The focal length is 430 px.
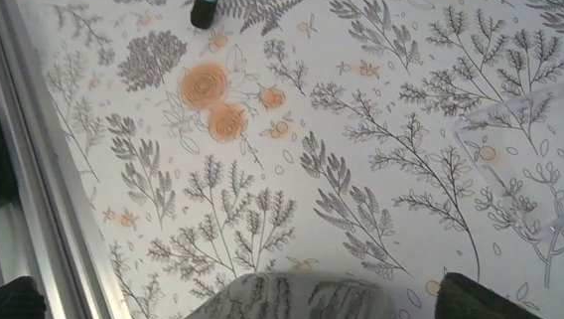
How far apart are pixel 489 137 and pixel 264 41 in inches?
6.81

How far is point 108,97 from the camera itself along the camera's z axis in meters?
0.344

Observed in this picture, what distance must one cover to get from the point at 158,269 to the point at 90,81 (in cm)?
17.9

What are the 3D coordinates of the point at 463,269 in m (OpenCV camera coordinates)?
(0.102, 0.062, 0.255)

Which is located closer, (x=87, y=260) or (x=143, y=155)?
(x=87, y=260)

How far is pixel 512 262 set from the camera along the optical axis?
0.828 feet

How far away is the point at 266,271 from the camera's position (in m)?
0.270

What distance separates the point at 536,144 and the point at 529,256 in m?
0.069

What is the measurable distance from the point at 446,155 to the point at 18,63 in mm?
379

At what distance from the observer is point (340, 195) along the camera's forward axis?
0.282 m

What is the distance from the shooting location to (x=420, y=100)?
0.974ft

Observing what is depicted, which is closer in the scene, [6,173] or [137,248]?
[137,248]

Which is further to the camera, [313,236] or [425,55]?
[425,55]

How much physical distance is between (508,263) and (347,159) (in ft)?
0.354

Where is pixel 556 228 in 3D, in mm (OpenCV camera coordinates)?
(152, 38, 256)

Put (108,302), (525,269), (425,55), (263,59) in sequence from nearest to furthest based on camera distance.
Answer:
(525,269) → (108,302) → (425,55) → (263,59)

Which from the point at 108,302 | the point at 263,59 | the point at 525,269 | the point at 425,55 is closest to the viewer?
the point at 525,269

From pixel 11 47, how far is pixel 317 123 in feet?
1.037

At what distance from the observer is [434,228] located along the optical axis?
0.872 ft

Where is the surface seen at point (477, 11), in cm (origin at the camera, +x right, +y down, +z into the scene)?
(13.7, -10.5, 31.5)

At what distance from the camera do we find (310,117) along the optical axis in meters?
0.306

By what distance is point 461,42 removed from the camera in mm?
308

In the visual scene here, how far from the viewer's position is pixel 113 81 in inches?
13.76
